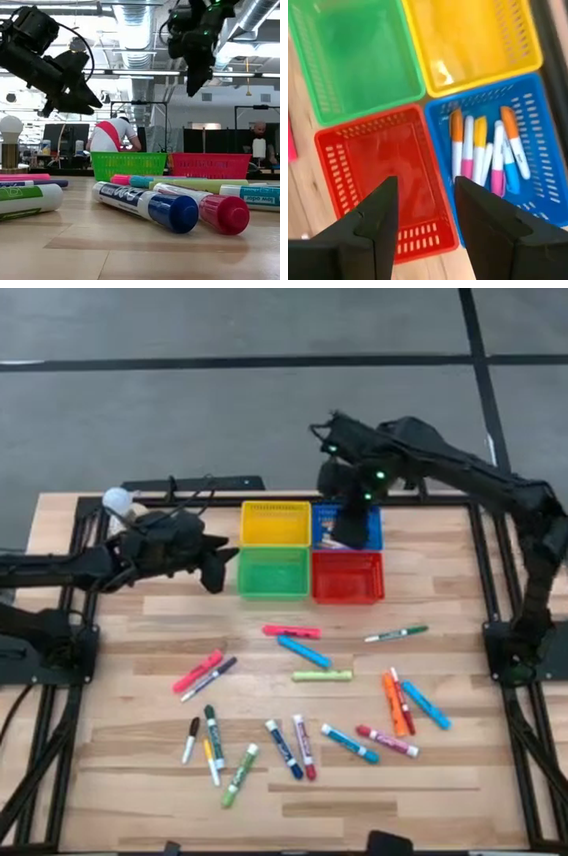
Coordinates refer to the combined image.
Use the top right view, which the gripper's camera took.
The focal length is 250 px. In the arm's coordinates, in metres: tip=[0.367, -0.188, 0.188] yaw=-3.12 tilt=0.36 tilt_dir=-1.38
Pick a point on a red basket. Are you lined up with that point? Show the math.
Red basket: at (378, 159)
Spot straight below the gripper: (421, 155)
Offset right in the picture ≈ -0.052 m
Offset up in the picture ≈ -0.006 m
Picture right, in the arm's axes = (cos(yaw), sin(yaw)) = (cos(-3.12), sin(-3.12)) = (-1.000, -0.022)
Picture up, in the arm's axes = (-sin(yaw), cos(yaw)) = (0.022, -1.000)
Move = offset right × picture right + offset up × picture up = -0.052 × (-1.000, -0.022) + (-0.006) × (0.022, -1.000) = (0.052, 0.007) m
Target = tip + move = (0.367, -0.188) + (0.052, 0.007) = (0.419, -0.181) m
Length of the move = √(0.052² + 0.007²) = 0.052 m
Lined up (within 0.02 m)? 0.052 ≥ 0.02, so no
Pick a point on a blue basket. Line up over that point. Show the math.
Blue basket: at (541, 151)
Spot straight below the gripper: (421, 155)
Offset right in the picture ≈ 0.125 m
Offset up in the picture ≈ 0.006 m
Picture right, in the arm's axes = (cos(yaw), sin(yaw)) = (cos(-3.12), sin(-3.12)) = (-1.000, -0.022)
Picture up, in the arm's axes = (-sin(yaw), cos(yaw)) = (0.022, -1.000)
Move = offset right × picture right + offset up × picture up = 0.125 × (-1.000, -0.022) + 0.006 × (0.022, -1.000) = (-0.125, -0.009) m
Target = tip + move = (0.367, -0.188) + (-0.125, -0.009) = (0.242, -0.197) m
Length of the move = √((-0.125)² + (-0.009)²) = 0.125 m
Lined up to begin with (within 0.02 m)? 0.125 ≥ 0.02, so no
